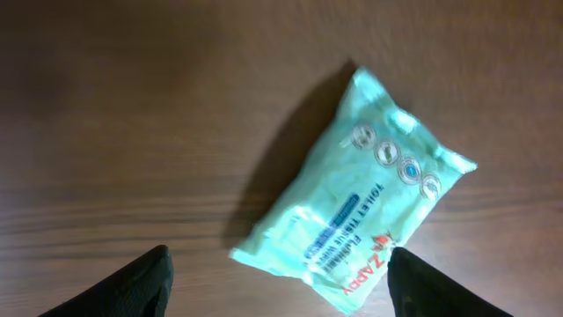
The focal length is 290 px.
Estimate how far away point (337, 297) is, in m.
0.165
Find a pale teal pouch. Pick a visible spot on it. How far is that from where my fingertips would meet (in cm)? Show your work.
Where the fingertips would meet: pixel (278, 262), depth ~ 9.5 cm
Pale teal pouch: pixel (380, 171), depth ~ 14.6 cm
Ahead = object depth - fingertip depth = 14.6 - 9.5 = 5.1 cm
Right of the fingertips ~ 5.2 cm
Down from the fingertips ~ -2.8 cm
Distance = sqrt(ahead**2 + right**2 + down**2) = sqrt(5.1**2 + 5.2**2 + (-2.8)**2) = 7.8 cm
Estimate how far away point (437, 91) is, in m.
0.182
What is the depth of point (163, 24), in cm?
13.6
